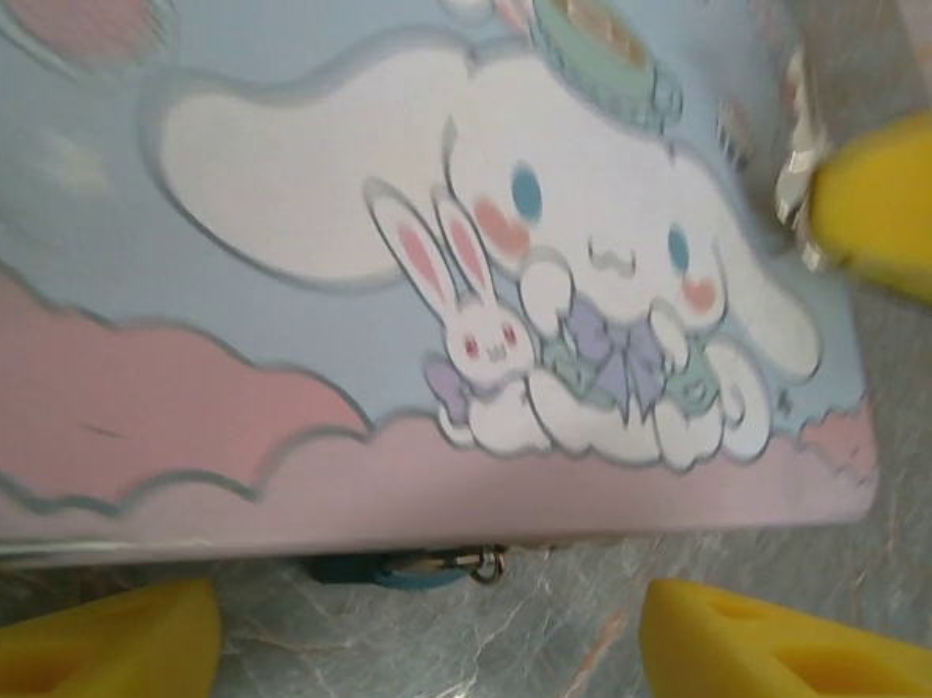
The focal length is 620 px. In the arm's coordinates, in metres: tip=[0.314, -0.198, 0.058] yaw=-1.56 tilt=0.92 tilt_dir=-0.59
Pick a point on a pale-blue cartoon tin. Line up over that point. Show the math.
Pale-blue cartoon tin: at (398, 238)
Where the gripper would land: (298, 591)
Gap right in the picture ≈ -0.024 m, after correcting for the viewing angle (in raw pixels, the point is right of the landing spot)
Gap up in the picture ≈ 0.043 m
Picture right, in the arm's axes = (cos(yaw), sin(yaw)) = (cos(-1.56), sin(-1.56)) = (0.011, -1.000)
Picture up, in the arm's axes = (-sin(yaw), cos(yaw)) = (1.000, 0.011)
Move = gap right × picture right + gap up × picture up = -0.024 × (0.011, -1.000) + 0.043 × (1.000, 0.011) = (0.043, 0.024) m
Target = tip + move = (0.314, -0.198) + (0.043, 0.024) = (0.357, -0.174) m
Distance to move = √(0.043² + 0.024²) = 0.049 m
Lined up to begin with (within 0.02 m)? 0.049 ≥ 0.02, so no
